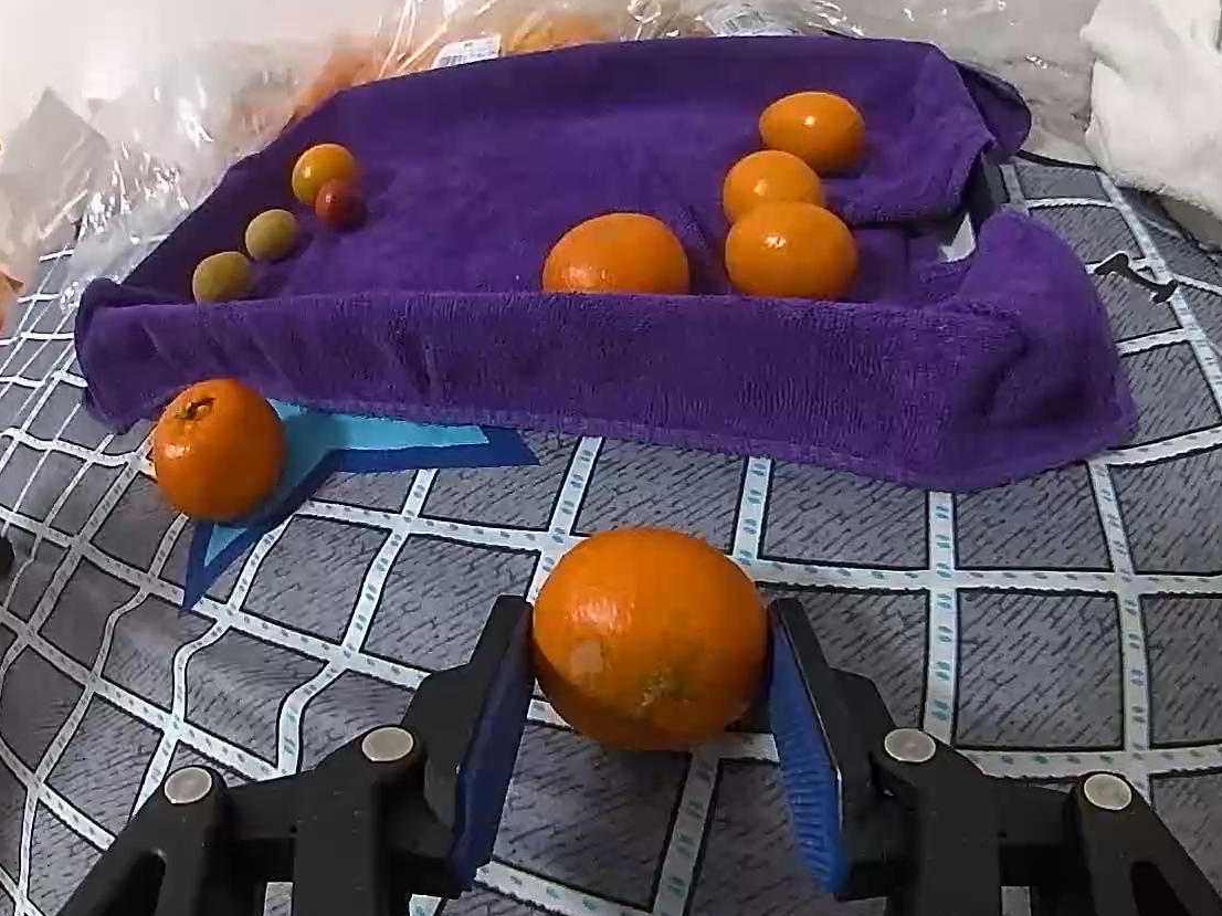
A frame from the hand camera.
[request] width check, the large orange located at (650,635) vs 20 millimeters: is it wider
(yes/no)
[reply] Yes
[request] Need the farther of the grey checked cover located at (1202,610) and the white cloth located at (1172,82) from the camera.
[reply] The white cloth
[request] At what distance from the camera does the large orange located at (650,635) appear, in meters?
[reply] 0.099 meters
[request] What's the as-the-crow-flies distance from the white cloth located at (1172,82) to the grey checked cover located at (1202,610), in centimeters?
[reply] 20.0 centimeters
